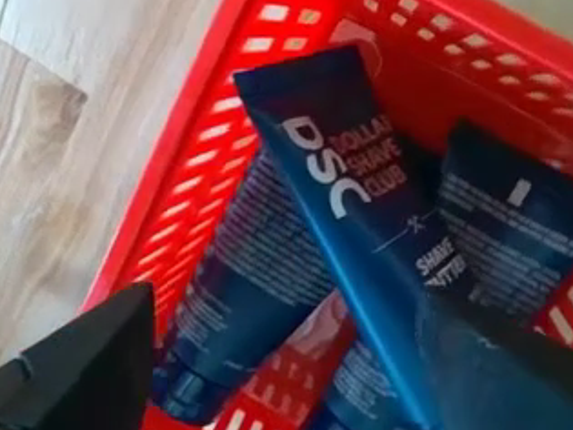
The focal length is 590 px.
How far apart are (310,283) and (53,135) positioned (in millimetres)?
94

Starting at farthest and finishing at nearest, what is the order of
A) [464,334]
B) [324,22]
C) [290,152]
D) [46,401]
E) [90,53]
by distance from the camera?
1. [90,53]
2. [324,22]
3. [290,152]
4. [464,334]
5. [46,401]

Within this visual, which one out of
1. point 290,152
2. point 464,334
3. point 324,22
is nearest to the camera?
point 464,334

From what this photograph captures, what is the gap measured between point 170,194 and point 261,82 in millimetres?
31

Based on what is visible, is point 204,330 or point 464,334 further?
point 204,330

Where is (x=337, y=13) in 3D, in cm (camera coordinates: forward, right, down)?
(14.9, 1.2, -5.0)

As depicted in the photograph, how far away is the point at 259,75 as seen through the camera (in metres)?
0.12

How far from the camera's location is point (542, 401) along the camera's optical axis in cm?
7.0

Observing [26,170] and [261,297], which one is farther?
[26,170]

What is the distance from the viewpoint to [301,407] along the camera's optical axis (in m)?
0.19

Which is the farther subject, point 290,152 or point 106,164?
point 106,164

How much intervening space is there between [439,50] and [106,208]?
0.11 meters

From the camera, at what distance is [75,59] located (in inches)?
6.75

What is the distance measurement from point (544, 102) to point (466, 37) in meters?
0.03

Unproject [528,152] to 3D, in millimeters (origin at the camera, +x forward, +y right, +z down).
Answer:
(155, 61, -16)

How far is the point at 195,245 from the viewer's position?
0.17 m

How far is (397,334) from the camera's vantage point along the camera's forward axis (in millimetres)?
127

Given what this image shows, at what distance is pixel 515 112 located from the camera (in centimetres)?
15.4

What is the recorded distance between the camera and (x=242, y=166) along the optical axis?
159 mm

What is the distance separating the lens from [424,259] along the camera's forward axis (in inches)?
5.19

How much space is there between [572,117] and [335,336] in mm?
93

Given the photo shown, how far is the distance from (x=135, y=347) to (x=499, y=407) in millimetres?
52

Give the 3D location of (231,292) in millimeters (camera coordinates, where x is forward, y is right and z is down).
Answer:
(159, -15, 21)
